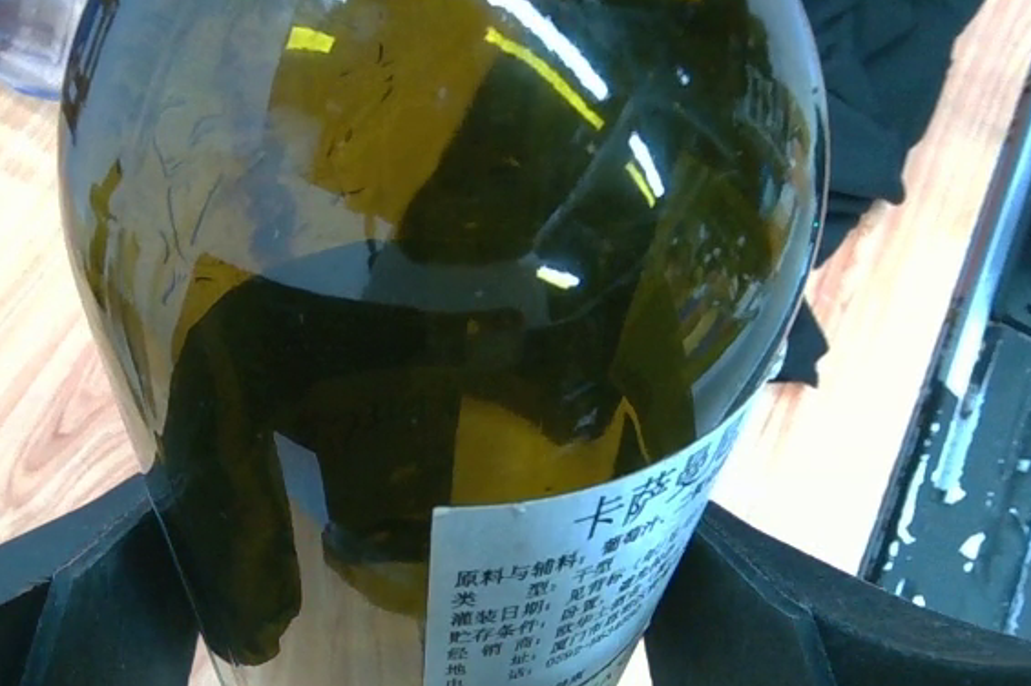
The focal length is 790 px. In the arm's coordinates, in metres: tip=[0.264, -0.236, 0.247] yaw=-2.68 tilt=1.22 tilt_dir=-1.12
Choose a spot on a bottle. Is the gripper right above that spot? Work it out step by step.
Bottle: pixel (446, 203)
Spot straight below the gripper: (426, 472)
Error right in the picture ≈ -0.002 m
Error up in the picture ≈ -0.004 m
Picture right, in the arm's axes = (cos(yaw), sin(yaw)) = (cos(-2.68), sin(-2.68)) = (-0.895, -0.445)
Picture up, in the arm's axes = (-sin(yaw), cos(yaw)) = (0.445, -0.895)
Move = error right × picture right + error up × picture up = -0.002 × (-0.895, -0.445) + (-0.004) × (0.445, -0.895) = (0.000, 0.004) m
Goal = tip + move = (0.264, -0.236) + (0.000, 0.004) = (0.264, -0.232) m
Length of the move = √(0.000² + 0.004²) = 0.004 m
Lined up (within 0.02 m)? 0.004 < 0.02, so yes
